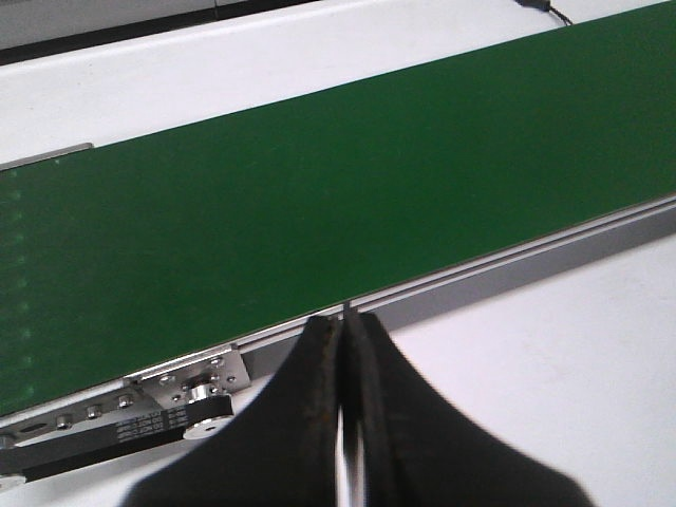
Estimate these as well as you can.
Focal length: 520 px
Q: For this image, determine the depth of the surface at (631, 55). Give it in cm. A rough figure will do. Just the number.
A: 36
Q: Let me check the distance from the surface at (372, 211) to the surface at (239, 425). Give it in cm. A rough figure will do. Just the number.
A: 23
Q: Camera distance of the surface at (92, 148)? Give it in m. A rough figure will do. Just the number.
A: 0.32
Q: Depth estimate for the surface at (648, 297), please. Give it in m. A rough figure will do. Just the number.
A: 0.35
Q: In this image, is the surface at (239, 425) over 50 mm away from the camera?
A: Yes.
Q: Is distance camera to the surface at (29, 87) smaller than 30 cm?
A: No.
